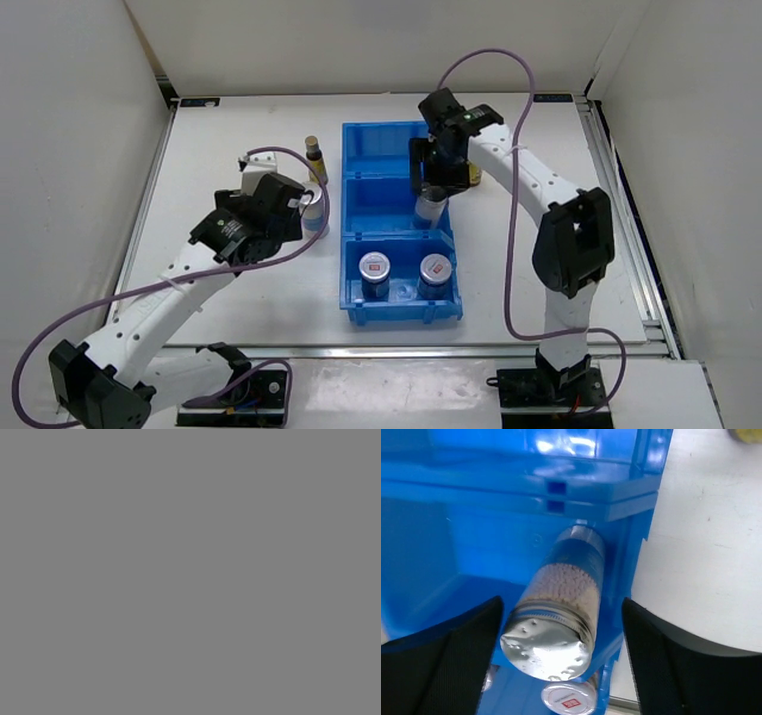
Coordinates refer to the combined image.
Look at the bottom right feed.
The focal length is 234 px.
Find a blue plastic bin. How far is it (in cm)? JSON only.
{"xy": [453, 518], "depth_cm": 27.7}
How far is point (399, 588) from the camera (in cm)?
22.5
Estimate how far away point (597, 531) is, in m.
0.25
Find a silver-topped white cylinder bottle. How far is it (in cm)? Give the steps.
Pixel: (560, 590)
Edges: (525, 589), (597, 616)
Span in the image = √((597 - 525)² + (616 - 589)²) = 77 px
Physical span ≈ 5.1 cm
Distance from the camera = focal length × physical span / span in the image = 234 × 5.1 / 77 = 15.5 cm
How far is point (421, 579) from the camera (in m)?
0.25
